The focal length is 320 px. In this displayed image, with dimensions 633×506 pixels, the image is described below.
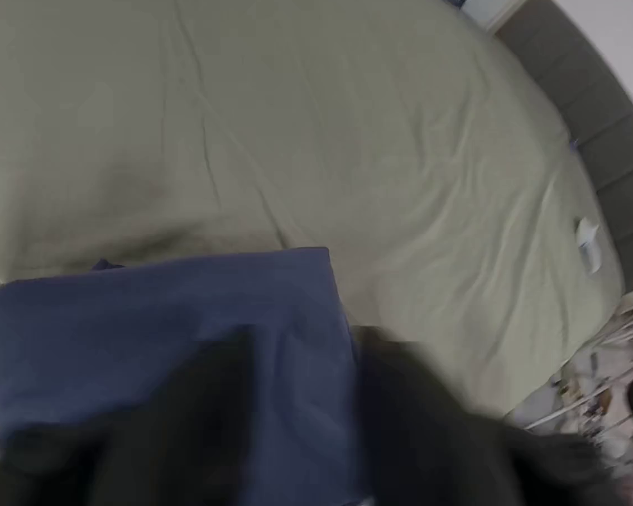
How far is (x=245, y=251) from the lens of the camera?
0.226 meters

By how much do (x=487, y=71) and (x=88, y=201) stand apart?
0.869 metres

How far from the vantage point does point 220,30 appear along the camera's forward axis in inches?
11.07

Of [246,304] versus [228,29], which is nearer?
[246,304]

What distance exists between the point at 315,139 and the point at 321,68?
117 mm

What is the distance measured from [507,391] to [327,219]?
301mm

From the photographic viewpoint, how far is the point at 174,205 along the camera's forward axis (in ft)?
0.690

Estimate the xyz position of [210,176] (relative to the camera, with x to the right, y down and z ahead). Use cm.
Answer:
(-8.2, -5.7, 23.0)

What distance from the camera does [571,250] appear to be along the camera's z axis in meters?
0.541

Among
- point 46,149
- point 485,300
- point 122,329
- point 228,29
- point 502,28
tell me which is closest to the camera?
point 122,329

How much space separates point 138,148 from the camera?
0.207 metres

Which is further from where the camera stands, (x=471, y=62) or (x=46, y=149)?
(x=471, y=62)

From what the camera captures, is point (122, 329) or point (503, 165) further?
point (503, 165)

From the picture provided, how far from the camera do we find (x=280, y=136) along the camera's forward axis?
0.893 feet

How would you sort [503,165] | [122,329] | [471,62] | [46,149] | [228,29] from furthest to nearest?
1. [471,62]
2. [503,165]
3. [228,29]
4. [46,149]
5. [122,329]

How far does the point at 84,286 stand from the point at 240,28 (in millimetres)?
327

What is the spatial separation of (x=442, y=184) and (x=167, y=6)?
15.66 inches

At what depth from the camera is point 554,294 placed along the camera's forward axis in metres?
0.445

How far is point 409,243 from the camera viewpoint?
306 millimetres

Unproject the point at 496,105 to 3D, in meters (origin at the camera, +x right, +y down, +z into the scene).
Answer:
(0.401, -0.307, 0.569)

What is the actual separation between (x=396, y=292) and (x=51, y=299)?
25.6cm

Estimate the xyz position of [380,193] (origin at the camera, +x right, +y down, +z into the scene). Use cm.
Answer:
(6.5, -5.9, 30.9)

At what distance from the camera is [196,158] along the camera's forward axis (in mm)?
228
